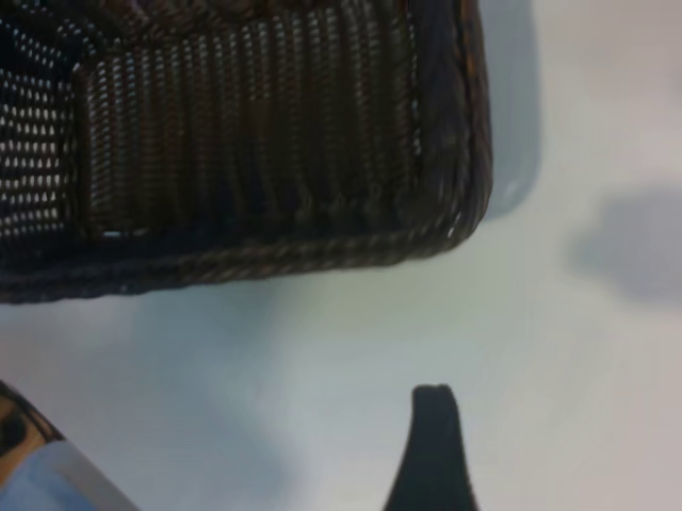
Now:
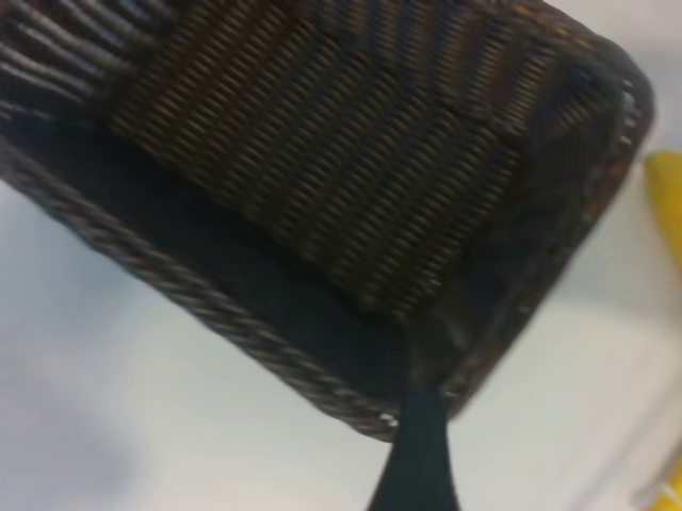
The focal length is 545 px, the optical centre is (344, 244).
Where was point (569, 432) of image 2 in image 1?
out of view
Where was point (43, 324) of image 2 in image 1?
[184, 339]
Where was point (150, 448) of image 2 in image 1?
[282, 457]
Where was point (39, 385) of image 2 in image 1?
[182, 396]
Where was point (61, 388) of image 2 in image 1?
[201, 398]
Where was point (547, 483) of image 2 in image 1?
out of view
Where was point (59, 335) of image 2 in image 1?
[198, 350]
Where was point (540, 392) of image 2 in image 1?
out of view
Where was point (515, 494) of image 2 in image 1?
out of view
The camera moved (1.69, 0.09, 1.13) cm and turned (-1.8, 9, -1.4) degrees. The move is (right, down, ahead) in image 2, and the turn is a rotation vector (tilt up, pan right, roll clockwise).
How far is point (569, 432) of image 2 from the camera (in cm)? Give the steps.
Match in image 1: out of view, so can't triangulate
Depth ≈ 28.7 cm
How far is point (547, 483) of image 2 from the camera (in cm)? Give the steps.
Match in image 1: out of view, so can't triangulate
Depth ≈ 28.1 cm
